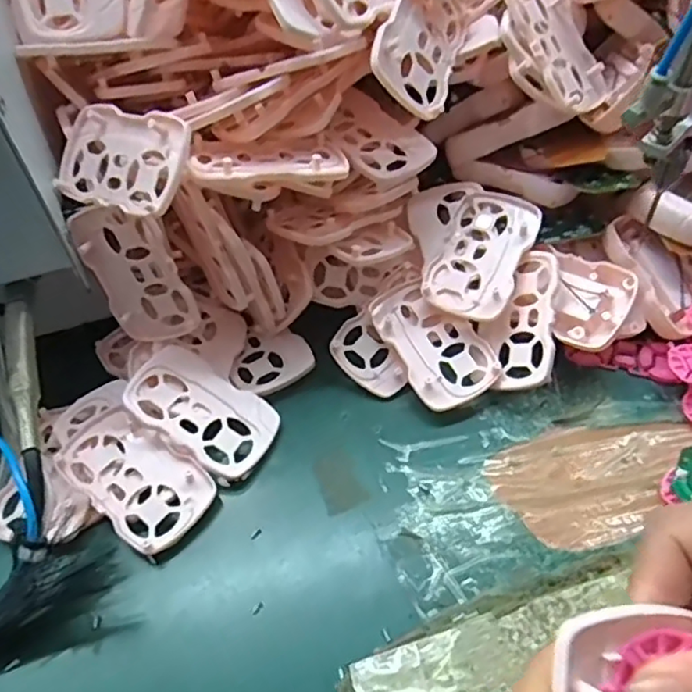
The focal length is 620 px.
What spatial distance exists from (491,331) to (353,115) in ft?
0.54

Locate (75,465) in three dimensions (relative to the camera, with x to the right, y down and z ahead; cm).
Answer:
(-15.5, 6.8, 35.4)

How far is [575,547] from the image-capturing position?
32.5cm

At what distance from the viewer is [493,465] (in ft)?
1.18

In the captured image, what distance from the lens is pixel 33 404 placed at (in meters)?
0.33

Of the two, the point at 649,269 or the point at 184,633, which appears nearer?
the point at 184,633

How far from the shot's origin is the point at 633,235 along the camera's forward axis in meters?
0.41

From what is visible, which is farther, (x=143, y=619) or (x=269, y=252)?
(x=269, y=252)

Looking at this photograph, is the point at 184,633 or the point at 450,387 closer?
the point at 184,633

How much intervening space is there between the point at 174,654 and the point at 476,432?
203 millimetres

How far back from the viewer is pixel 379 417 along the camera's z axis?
0.39 metres

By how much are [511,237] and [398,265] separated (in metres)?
0.07

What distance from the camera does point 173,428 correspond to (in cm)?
35.8

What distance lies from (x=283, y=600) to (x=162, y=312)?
0.18 m

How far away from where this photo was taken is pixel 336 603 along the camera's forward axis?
12.32 inches

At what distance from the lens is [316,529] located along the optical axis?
340 mm

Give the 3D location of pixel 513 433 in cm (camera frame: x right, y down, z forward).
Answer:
(10.1, 5.3, 37.3)

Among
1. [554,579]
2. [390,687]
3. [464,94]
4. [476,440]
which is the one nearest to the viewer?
[390,687]

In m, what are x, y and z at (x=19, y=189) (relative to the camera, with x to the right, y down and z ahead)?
(-0.167, -0.080, 0.316)

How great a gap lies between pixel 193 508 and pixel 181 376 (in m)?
0.08

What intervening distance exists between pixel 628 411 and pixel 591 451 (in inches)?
1.51

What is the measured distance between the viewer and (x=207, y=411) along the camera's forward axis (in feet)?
1.22

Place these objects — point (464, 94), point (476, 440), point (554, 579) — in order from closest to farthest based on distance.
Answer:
point (554, 579) → point (476, 440) → point (464, 94)
